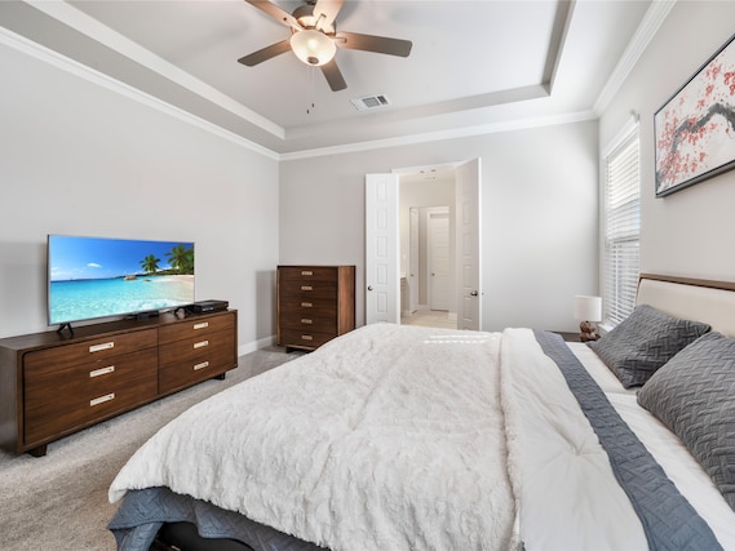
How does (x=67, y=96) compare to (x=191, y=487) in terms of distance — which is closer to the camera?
(x=191, y=487)

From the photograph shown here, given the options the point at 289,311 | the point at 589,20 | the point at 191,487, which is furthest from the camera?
the point at 289,311

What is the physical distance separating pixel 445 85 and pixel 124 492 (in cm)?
351

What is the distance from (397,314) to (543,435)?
3.08 m

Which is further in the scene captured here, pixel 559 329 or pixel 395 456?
pixel 559 329

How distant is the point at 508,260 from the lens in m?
3.54

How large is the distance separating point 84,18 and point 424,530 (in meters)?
3.39

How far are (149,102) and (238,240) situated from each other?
160 cm

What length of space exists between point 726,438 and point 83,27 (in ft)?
12.3

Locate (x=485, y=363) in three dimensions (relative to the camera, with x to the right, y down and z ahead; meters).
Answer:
(0.62, 0.46, 1.67)

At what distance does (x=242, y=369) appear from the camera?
141 inches

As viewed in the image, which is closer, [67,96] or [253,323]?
[67,96]

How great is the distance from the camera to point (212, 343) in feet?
10.3

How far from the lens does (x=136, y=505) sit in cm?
114

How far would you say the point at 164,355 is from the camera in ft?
8.89

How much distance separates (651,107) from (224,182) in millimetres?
3983

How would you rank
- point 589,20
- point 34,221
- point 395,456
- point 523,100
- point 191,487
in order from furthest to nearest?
point 523,100 > point 34,221 > point 589,20 > point 191,487 > point 395,456

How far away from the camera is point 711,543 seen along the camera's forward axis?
2.00ft

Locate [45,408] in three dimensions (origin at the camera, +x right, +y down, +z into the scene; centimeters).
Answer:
(-195, 81, 203)

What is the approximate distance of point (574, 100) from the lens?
295 centimetres

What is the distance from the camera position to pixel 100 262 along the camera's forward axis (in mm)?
2513

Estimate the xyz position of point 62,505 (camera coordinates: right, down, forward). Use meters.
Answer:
(-1.50, 1.14, 1.65)

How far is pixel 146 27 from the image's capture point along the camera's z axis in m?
2.33
